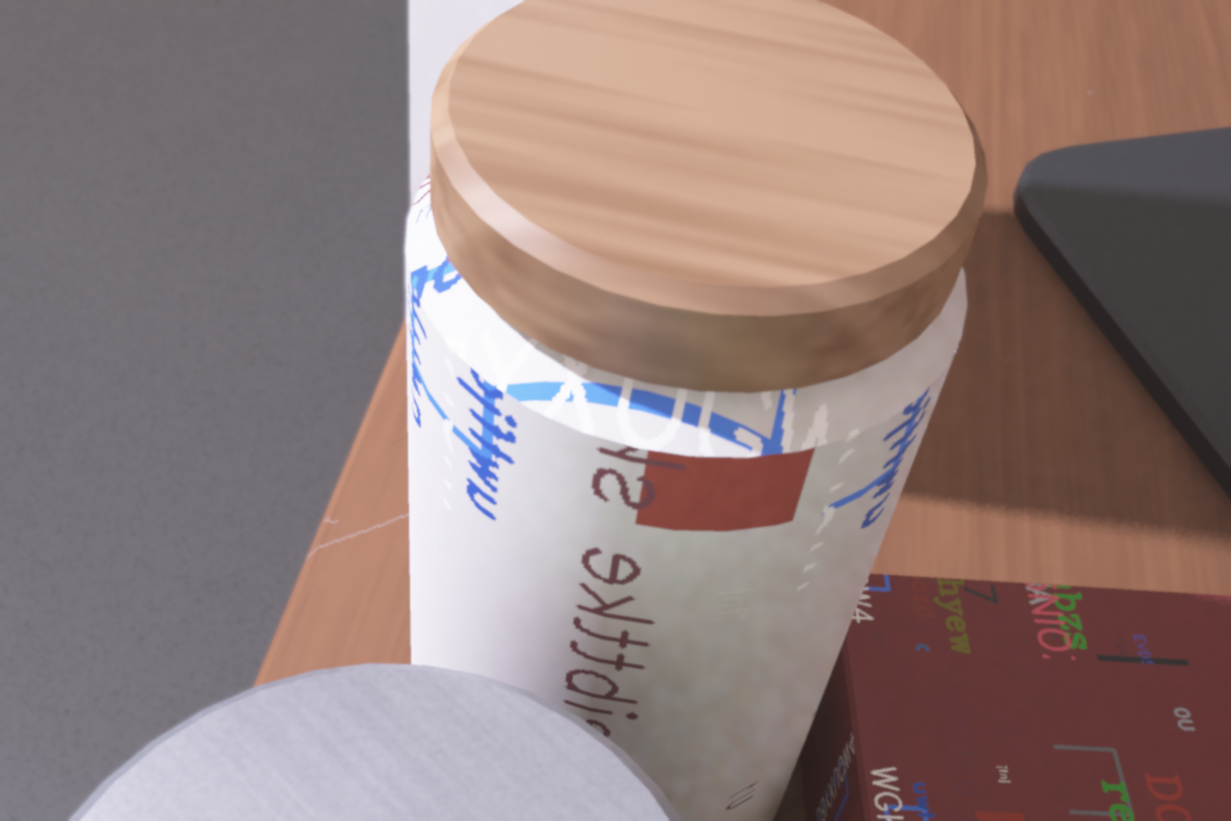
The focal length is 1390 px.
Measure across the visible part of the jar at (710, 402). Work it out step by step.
Actual size ~ 6.2 cm
Edge pixels: (408, 346), (919, 442)
Apparent size = sqrt((919 - 408)**2 + (442 - 346)**2) = 520 px
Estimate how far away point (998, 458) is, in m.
0.322
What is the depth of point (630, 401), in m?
0.148
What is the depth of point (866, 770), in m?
0.219
